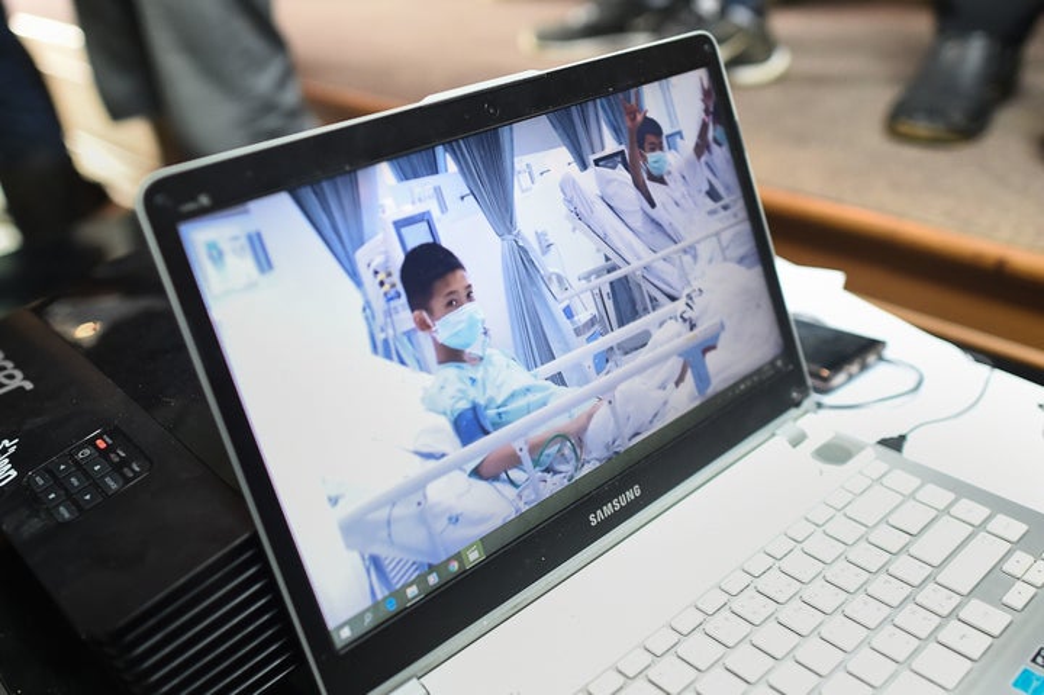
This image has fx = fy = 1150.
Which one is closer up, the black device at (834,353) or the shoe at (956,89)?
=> The black device.
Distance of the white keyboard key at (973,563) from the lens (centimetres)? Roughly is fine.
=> 67 centimetres.
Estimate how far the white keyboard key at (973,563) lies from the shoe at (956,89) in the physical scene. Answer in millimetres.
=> 1011 millimetres.
